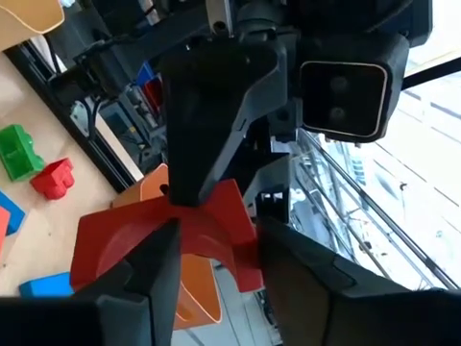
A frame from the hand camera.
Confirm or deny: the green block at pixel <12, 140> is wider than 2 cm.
yes

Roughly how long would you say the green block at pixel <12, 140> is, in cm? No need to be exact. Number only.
7

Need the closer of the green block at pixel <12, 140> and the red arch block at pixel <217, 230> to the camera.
red arch block

